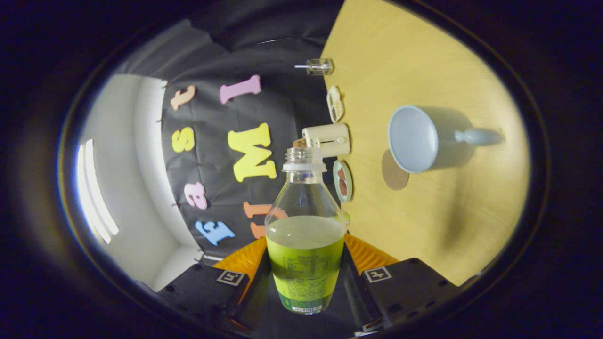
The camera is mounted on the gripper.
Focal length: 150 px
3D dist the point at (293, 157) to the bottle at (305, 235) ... 6.5 centimetres
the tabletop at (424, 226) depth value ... 21.3 centimetres
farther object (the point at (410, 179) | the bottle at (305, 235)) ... The point at (410, 179)
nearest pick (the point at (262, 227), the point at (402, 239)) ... The point at (402, 239)
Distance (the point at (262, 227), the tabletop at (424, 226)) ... 97.6 centimetres
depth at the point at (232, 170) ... 88.5 centimetres
